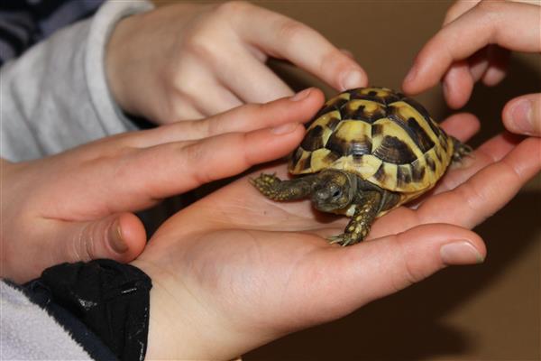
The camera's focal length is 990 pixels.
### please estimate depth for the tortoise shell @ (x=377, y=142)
roughly 360 millimetres

